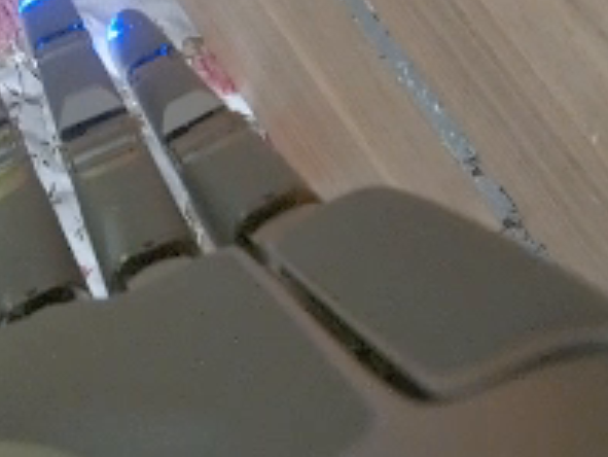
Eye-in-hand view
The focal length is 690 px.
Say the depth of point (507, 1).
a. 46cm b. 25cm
b
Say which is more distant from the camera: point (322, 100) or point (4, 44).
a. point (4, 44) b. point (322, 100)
a
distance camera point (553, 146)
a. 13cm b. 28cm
b
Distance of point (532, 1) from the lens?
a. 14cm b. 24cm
b
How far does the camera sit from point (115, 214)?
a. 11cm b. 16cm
a
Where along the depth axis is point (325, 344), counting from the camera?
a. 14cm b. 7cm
b
